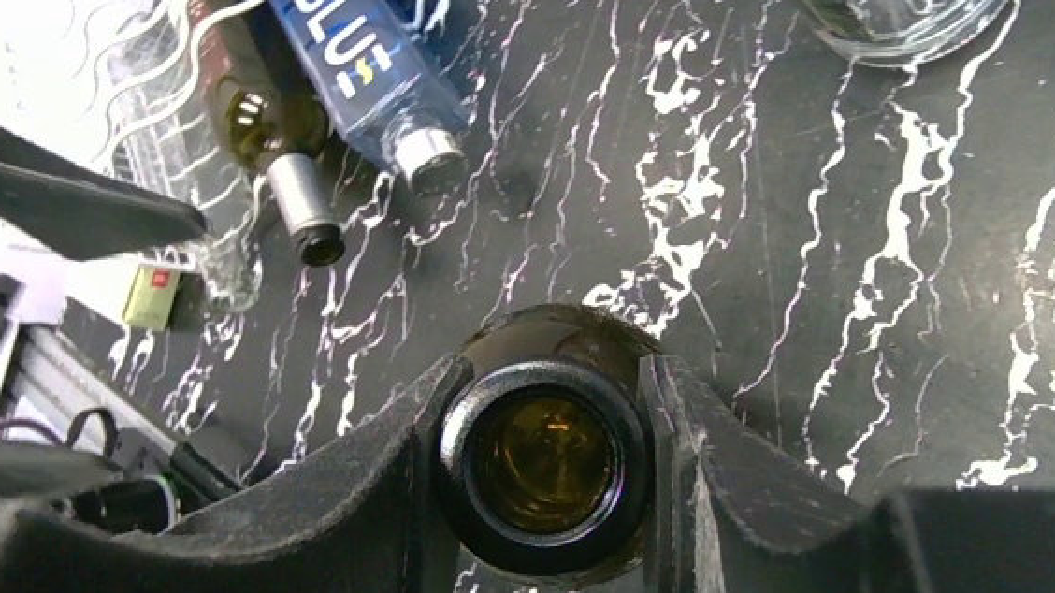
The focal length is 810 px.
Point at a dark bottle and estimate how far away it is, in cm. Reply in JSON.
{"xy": [545, 444], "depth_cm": 12.6}
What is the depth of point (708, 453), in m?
0.09
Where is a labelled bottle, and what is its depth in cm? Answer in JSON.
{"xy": [268, 118], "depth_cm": 50.3}
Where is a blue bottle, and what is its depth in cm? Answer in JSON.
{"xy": [390, 100], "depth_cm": 42.5}
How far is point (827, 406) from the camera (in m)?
0.34
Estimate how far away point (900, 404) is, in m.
0.33
